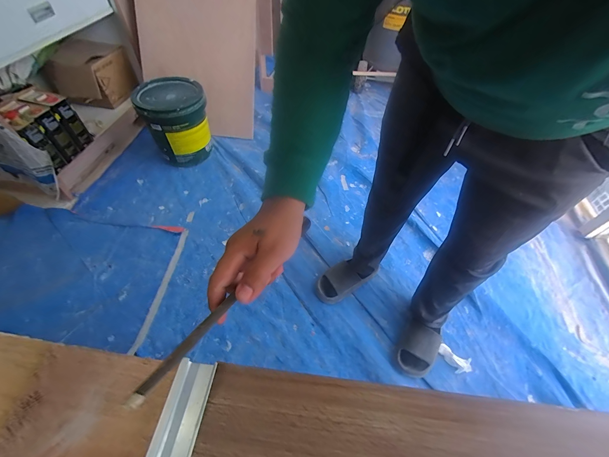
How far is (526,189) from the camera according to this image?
1.442 feet

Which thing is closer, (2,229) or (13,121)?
(13,121)

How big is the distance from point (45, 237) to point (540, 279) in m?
1.99

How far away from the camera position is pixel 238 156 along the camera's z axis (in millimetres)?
1356

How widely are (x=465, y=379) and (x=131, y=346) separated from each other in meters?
1.06

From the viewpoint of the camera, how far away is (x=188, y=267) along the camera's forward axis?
1.00 metres

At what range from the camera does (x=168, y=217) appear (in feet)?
3.80

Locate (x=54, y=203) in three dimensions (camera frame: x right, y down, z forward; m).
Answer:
(-1.096, -0.110, 1.174)

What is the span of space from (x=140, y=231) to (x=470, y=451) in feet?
3.94

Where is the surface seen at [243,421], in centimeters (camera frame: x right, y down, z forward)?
(-5.4, 17.0, 23.6)

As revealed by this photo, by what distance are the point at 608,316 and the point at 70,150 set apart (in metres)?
2.22

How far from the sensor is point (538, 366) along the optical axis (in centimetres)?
86.9

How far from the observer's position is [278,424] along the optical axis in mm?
236

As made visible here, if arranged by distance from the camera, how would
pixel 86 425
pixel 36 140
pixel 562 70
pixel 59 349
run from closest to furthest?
pixel 562 70 < pixel 86 425 < pixel 59 349 < pixel 36 140

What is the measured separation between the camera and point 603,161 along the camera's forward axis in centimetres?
38.6

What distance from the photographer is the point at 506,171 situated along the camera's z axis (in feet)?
1.46

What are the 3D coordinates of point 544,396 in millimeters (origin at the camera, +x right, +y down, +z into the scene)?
(725, 508, 811)

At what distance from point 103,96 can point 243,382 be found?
5.428ft

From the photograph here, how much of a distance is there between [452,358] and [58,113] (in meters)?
1.71

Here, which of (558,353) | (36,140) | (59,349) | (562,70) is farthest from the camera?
(36,140)

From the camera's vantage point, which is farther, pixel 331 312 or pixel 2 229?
pixel 2 229

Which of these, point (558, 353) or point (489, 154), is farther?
point (558, 353)

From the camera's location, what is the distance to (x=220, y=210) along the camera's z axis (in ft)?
3.89
